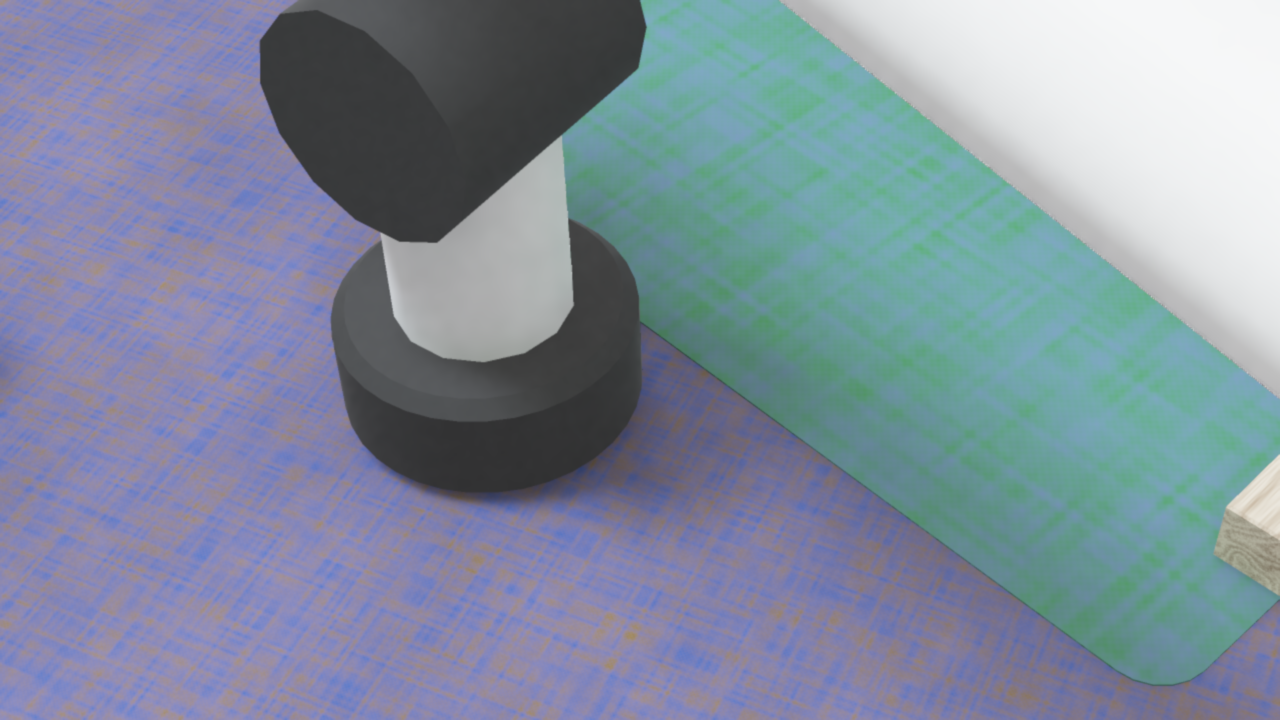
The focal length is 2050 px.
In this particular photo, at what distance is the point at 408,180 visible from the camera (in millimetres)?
455

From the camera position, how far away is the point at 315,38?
444mm

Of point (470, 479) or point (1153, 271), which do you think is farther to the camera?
point (470, 479)

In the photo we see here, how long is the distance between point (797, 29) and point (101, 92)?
0.731ft

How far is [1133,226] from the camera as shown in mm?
265

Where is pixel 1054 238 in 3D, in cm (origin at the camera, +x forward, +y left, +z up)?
(58.8, -11.9, 3.5)

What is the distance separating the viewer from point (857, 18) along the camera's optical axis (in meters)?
0.286

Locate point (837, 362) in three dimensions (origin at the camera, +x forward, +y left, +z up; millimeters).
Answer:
(557, -54, -1)

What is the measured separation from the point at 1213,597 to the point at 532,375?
0.574ft

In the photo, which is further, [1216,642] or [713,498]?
[713,498]

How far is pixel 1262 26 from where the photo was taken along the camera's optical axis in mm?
256

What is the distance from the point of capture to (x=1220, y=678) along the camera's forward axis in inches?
18.97

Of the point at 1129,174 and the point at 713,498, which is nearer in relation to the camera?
the point at 1129,174

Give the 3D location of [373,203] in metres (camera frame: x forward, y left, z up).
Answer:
(0.470, 0.061, 0.036)

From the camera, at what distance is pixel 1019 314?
567 mm

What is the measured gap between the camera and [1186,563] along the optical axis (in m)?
0.505

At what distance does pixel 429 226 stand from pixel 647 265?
13.3 cm

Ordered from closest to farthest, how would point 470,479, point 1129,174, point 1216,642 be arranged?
1. point 1129,174
2. point 1216,642
3. point 470,479

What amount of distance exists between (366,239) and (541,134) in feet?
0.486

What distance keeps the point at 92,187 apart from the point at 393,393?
162mm

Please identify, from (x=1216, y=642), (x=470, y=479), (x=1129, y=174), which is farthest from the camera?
(x=470, y=479)

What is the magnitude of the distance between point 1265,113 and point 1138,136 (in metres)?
0.016

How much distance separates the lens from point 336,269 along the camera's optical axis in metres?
0.589
